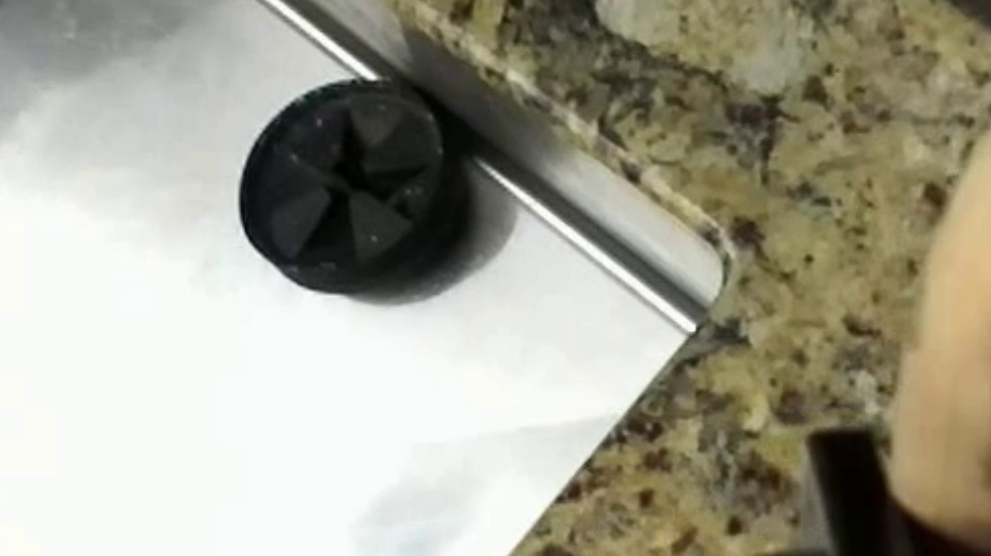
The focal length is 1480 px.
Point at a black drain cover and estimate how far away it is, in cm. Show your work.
Location: (348, 189)
Endpoints: (241, 187), (466, 187)
Size in the image = 466 - 241 = 225 px
Physical size ~ 8.6 cm
Depth = focal length * physical size / size in the image = 1480 * 8.6 / 225 = 56.6 cm
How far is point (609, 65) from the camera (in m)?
0.40
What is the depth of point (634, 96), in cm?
39.8
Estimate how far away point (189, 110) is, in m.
0.60
